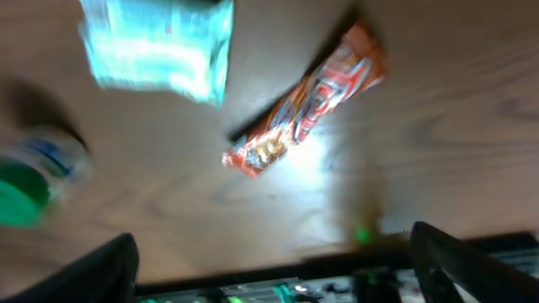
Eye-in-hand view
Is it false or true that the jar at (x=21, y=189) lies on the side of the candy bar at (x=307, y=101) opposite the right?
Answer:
true
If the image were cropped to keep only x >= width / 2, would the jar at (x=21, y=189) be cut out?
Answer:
yes
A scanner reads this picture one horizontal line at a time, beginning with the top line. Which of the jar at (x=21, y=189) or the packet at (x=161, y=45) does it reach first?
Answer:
the packet
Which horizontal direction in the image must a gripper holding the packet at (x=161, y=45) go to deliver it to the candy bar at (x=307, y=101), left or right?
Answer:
right
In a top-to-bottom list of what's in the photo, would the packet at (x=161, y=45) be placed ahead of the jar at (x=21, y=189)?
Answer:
yes
